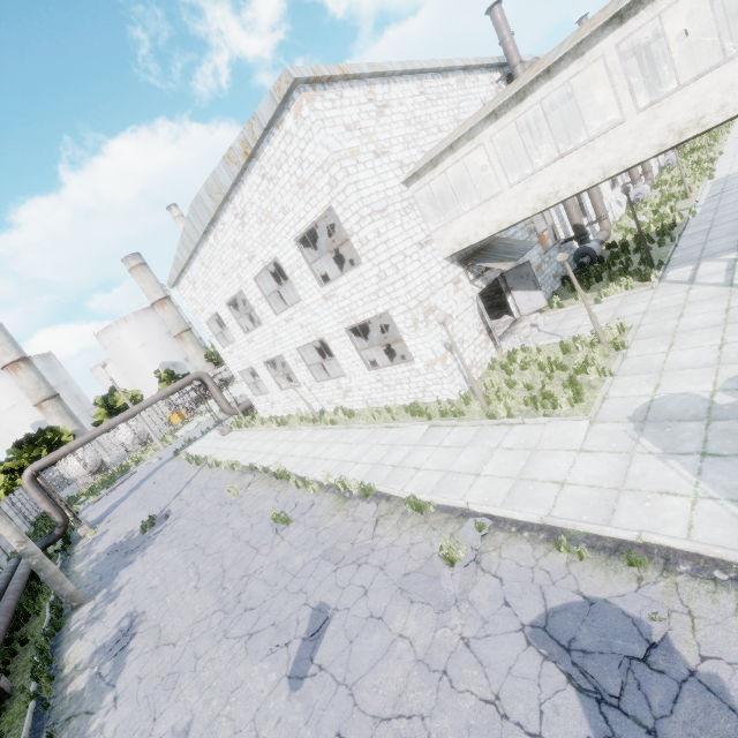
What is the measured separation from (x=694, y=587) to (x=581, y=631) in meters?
1.51

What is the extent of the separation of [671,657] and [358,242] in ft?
38.6

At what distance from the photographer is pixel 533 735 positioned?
422 centimetres

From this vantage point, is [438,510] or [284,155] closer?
[438,510]

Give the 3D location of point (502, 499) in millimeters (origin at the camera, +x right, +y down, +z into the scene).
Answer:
(2797, 2749, 7750)

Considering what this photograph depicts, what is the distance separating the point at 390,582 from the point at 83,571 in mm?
17721

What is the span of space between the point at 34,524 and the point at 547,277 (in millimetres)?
47909

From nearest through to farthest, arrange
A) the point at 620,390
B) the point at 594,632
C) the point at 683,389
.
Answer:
the point at 594,632
the point at 683,389
the point at 620,390

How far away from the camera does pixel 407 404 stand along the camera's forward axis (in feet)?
50.1

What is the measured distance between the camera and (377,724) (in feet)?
16.9

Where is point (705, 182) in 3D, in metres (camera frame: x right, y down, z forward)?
(20.52, -11.37, 22.53)

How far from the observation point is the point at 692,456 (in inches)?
252

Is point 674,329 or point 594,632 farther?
point 674,329

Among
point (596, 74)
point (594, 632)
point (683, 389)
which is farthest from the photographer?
point (596, 74)

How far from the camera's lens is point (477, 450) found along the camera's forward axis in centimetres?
973

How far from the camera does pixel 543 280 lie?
720 inches

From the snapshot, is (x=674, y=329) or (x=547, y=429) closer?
(x=547, y=429)

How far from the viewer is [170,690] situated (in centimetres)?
771

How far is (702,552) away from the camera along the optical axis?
195 inches

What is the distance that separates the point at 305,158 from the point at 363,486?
10.5 metres

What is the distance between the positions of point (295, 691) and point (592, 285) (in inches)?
710

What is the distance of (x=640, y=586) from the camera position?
5.02 metres

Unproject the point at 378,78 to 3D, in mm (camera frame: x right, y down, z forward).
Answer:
(343, -10150, 12914)
